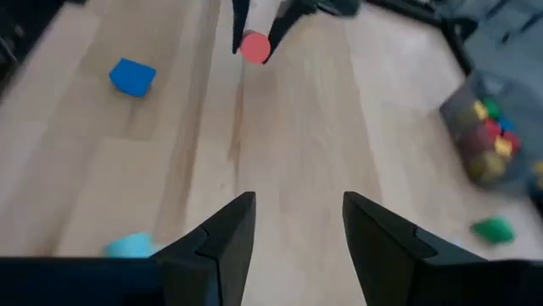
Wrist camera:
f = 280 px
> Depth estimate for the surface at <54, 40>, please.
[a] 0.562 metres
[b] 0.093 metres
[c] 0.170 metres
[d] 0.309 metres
d
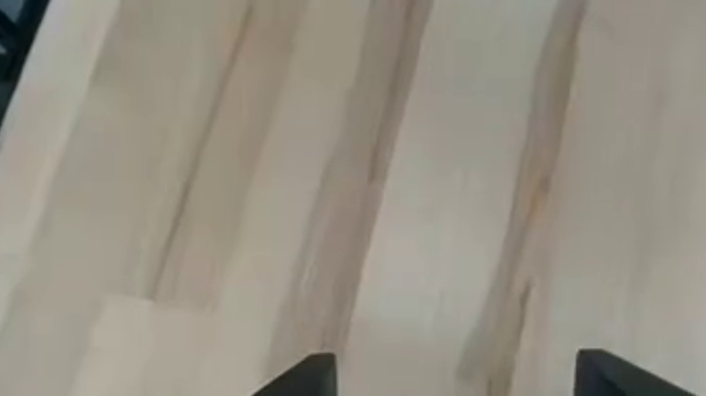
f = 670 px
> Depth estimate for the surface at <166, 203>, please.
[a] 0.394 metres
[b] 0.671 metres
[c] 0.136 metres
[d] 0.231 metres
d
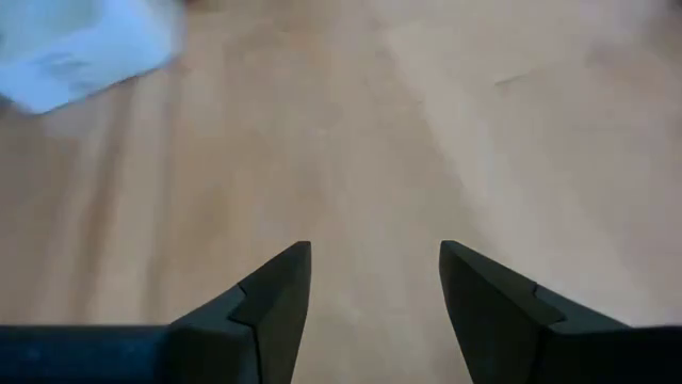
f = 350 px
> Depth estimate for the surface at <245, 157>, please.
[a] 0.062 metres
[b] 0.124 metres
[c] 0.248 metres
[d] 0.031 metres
c
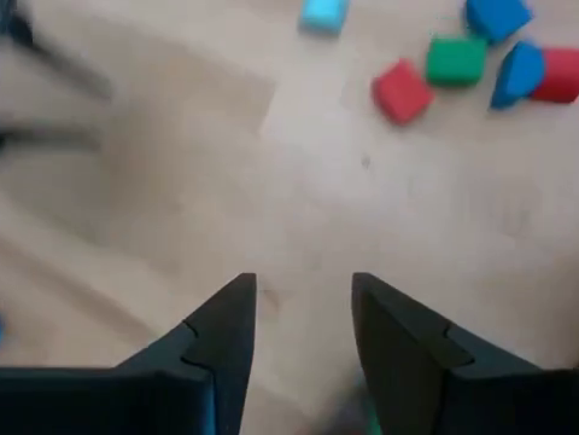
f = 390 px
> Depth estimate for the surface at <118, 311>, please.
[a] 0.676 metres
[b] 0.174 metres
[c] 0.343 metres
c
